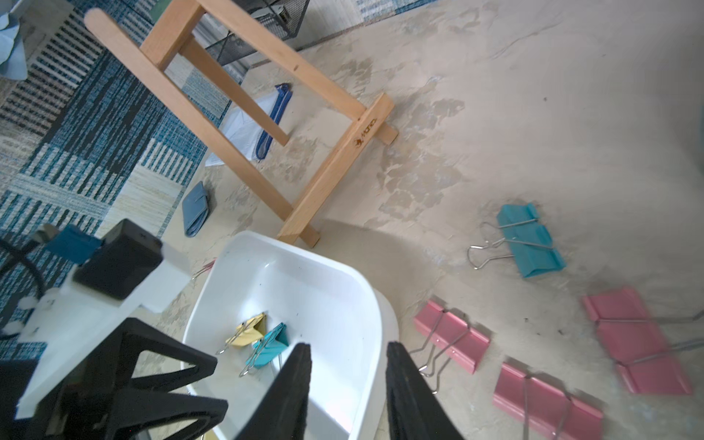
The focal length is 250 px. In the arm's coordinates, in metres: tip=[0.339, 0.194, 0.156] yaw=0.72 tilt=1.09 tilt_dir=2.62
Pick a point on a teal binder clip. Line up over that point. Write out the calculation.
Teal binder clip: at (536, 255)
Spot straight below the gripper: (441, 367)
Offset right in the image ≈ 0.086 m
Offset up in the image ≈ 0.066 m
Image right, in the arm's axes = (cos(yaw), sin(yaw)) = (cos(0.72), sin(0.72)) = (0.752, 0.659)
Image up, in the arm's axes = (-sin(yaw), cos(yaw)) = (-0.659, 0.752)
Move = offset right · image right + offset up · image up = 0.086 · (0.752, 0.659) + 0.066 · (-0.659, 0.752) = (0.021, 0.106) m
Target = tip + move = (0.339, 0.194) + (0.021, 0.106) = (0.360, 0.300) m
Length of the move = √(0.021² + 0.106²) = 0.108 m
Lined up already (within 0.02 m)? 0.108 ≥ 0.02, so no
